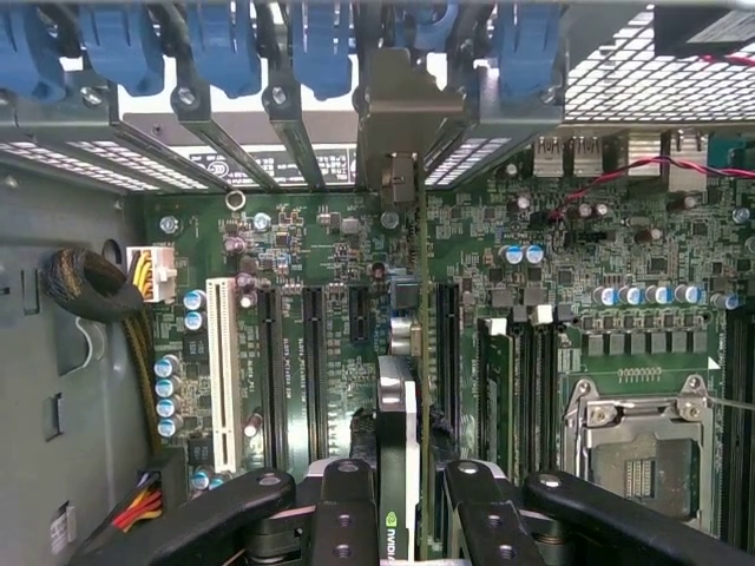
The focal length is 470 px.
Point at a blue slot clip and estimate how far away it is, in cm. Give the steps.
Pixel: (225, 48)
Edges: (193, 54), (255, 43)
Size in pixels = sqrt((255 - 193)^2 + (54 - 43)^2) = 63 px
Real size ≈ 1.2 cm
Distance from the camera = focal length * real size / size in pixels = 470 * 1.2 / 63 = 9.0 cm
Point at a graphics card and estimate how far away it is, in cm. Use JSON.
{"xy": [401, 448], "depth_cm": 13.5}
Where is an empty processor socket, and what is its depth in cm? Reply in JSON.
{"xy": [637, 448], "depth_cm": 22.4}
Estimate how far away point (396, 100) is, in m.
0.105
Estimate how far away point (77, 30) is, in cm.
9.6
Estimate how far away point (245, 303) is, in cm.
20.2
